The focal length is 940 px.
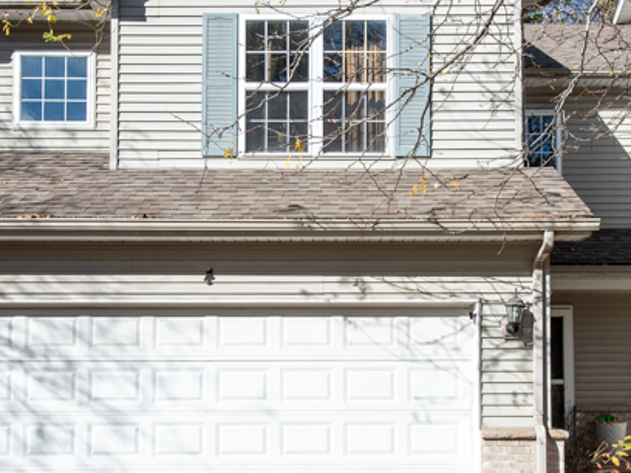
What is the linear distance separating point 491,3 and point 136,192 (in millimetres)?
4607

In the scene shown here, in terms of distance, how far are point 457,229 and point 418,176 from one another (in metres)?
1.21

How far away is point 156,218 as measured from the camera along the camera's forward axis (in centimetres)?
940

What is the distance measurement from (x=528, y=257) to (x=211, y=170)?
3639 mm

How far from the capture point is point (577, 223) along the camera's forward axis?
929 cm

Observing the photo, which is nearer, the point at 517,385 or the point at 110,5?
the point at 517,385

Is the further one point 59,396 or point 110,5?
point 110,5

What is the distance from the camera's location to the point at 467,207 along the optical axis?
9.72 metres

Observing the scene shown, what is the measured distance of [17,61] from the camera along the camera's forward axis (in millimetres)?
12334

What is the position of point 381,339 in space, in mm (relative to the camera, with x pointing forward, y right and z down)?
(9725, 685, 1072)

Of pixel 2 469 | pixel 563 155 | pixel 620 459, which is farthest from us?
pixel 563 155

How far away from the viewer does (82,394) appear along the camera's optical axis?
963 cm

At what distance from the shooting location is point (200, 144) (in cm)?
1090

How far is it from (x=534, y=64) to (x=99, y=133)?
6.01m

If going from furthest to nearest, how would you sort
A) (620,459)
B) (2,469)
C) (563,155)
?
(563,155)
(620,459)
(2,469)

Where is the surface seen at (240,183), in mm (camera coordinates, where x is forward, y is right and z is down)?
(10412, -815, -569)

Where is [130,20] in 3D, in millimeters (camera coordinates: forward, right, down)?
(11118, -2116, -2455)

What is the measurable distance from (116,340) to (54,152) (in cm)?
327

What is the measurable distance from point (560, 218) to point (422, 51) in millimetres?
2724

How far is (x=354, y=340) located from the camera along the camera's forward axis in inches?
383

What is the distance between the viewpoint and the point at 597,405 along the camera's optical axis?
13398 millimetres

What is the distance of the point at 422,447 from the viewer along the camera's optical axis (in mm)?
9553

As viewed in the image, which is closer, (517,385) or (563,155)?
(517,385)
